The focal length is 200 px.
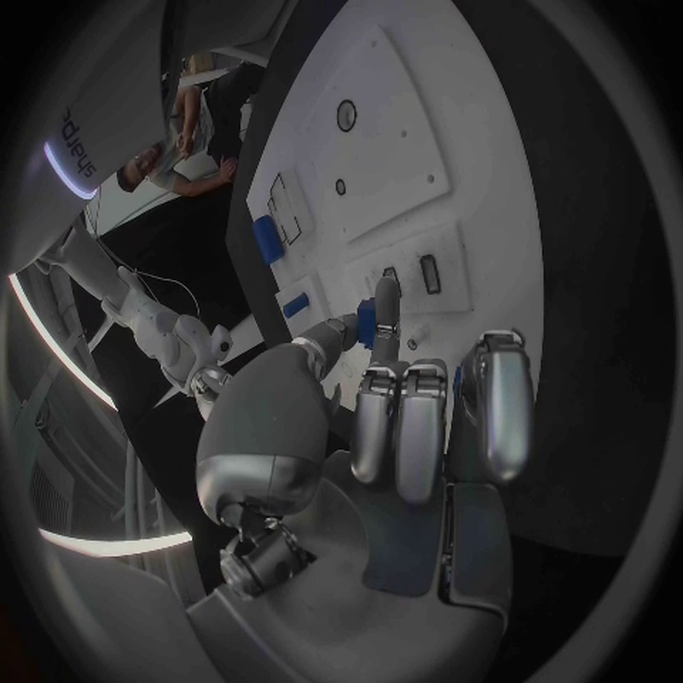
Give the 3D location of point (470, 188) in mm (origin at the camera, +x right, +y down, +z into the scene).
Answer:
(76, -76, 87)

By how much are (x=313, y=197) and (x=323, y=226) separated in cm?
3.0

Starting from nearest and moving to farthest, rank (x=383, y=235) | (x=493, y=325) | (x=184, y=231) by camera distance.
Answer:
(x=493, y=325)
(x=383, y=235)
(x=184, y=231)

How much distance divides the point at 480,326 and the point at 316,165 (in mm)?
181

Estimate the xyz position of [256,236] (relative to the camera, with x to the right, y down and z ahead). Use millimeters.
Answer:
(-134, -132, 257)

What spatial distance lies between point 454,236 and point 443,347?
78 mm

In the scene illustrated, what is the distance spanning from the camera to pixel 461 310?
120 mm

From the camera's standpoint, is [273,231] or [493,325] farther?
[273,231]

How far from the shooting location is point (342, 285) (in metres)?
0.217

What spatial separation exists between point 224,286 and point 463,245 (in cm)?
161.0

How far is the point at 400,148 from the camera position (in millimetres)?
97

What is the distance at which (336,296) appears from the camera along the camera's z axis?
234mm

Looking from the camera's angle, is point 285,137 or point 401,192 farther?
point 285,137

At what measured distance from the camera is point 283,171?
17.7 cm

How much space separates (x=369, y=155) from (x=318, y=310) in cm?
17.1

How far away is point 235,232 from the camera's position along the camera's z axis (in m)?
0.438

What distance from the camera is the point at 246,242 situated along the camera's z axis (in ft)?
1.318

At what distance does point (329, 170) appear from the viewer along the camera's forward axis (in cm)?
14.5

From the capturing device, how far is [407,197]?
111mm

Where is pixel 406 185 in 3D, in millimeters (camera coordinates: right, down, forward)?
(41, -86, 108)

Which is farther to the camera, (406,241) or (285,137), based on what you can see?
(285,137)

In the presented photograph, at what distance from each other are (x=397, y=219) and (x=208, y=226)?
163.7cm

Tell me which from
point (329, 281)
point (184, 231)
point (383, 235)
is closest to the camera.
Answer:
point (383, 235)
